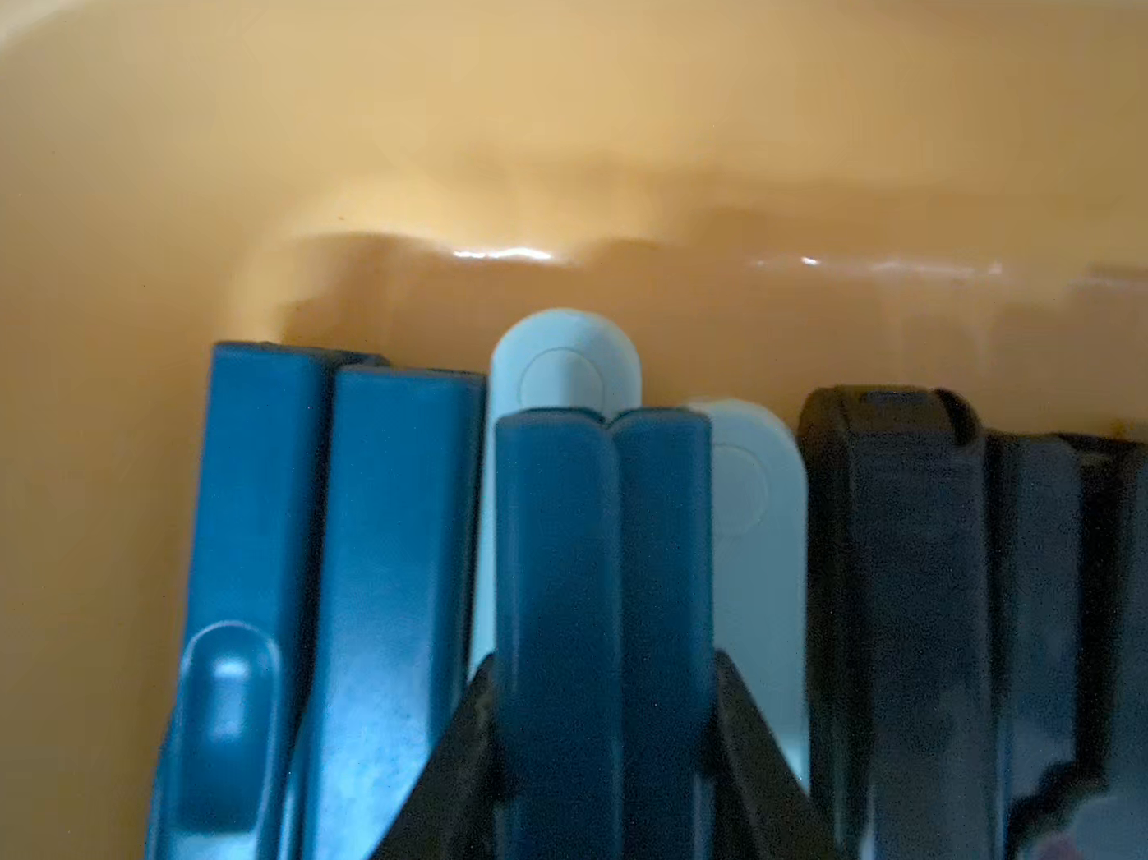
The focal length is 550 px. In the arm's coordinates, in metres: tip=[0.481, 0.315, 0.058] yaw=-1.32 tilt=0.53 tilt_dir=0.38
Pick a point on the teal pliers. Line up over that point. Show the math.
Teal pliers: pixel (759, 586)
Where the gripper would land: (609, 680)
Error right in the image ~ 0.026 m
Error up in the image ~ 0.013 m
Image right, in the arm's axes = (cos(yaw), sin(yaw)) = (cos(-1.32), sin(-1.32)) = (0.248, -0.969)
Image up, in the arm's axes = (-sin(yaw), cos(yaw)) = (0.969, 0.248)
Move = error right * image right + error up * image up = 0.026 * (0.248, -0.969) + 0.013 * (0.969, 0.248) = (0.019, -0.022) m
New position = tip + move = (0.481, 0.315) + (0.019, -0.022) = (0.500, 0.293) m
Length of the move = sqrt(0.019**2 + (-0.022)**2) = 0.029 m
Lined up to begin with (within 0.02 m)? 0.029 >= 0.02, so no
